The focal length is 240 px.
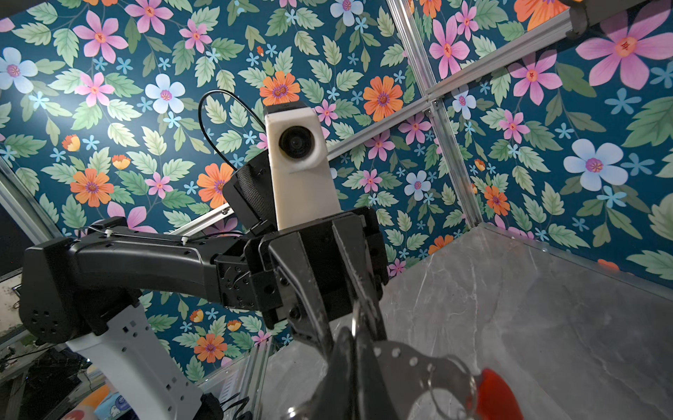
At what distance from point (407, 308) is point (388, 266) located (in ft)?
0.706

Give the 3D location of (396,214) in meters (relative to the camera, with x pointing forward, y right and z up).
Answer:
(0.739, 0.193, -0.012)

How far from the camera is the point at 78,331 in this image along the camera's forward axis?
315 millimetres

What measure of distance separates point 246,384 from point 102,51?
825 mm

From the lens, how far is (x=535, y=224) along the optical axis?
0.532m

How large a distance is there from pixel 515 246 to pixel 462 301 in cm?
20.1

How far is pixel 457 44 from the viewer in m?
0.504

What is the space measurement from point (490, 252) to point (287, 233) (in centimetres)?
59.2

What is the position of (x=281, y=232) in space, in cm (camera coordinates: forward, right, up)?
(17.2, -3.8, -1.5)

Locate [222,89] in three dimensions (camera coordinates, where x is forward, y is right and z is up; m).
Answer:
(0.608, -0.283, 0.285)

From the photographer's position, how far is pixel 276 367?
62.5cm

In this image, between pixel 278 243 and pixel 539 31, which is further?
pixel 539 31

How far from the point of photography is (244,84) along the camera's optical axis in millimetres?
624

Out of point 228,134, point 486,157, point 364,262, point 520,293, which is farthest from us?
point 228,134

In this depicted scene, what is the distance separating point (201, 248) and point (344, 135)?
50.4 centimetres

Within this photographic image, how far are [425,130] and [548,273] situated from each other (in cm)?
45.3

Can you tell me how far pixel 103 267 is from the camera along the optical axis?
0.285 meters

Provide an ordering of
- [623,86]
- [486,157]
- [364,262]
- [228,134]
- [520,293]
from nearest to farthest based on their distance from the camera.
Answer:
[364,262] → [623,86] → [520,293] → [486,157] → [228,134]

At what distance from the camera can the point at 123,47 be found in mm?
586

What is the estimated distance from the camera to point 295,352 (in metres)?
0.633

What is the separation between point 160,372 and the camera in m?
0.371

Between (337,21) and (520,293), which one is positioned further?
(337,21)

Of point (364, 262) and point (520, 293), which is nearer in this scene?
point (364, 262)
